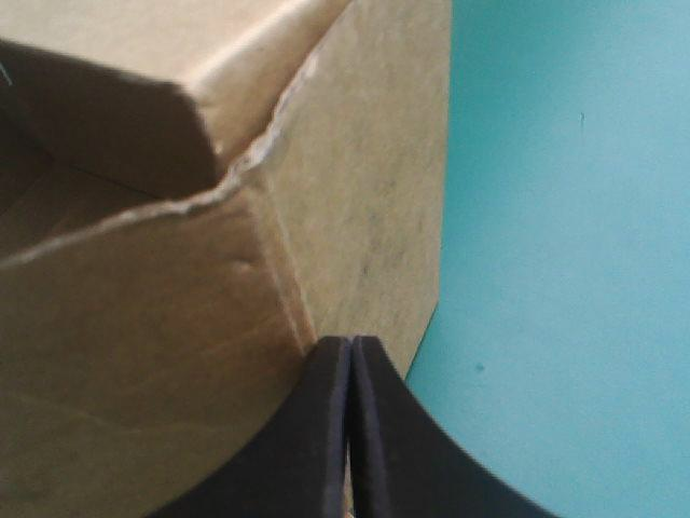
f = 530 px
1. How far is pixel 515,362 from where the picture was taken in cm?
About 24.5 cm.
2. How far is pixel 573,169 from where the picture was taken in cm?
About 29.8 cm.
3. How far is pixel 557,196 from where the picture was taken in cm?
About 29.0 cm.
4. How far is pixel 608,91 from where the picture was taken in cm?
About 32.4 cm.
5. How far is pixel 662,262 from where the picture was taken in cm?
About 26.1 cm.
6. How far is pixel 518,187 from where the picture was taken in cm?
About 29.7 cm.
7. I'd like the distance from the camera to pixel 397,413. (Unit: cm)
I'd estimate 8.6 cm.
8. Find the distance between pixel 573,169 and pixel 518,187. (Unit: cm)
Roughly 3.2 cm in a straight line.
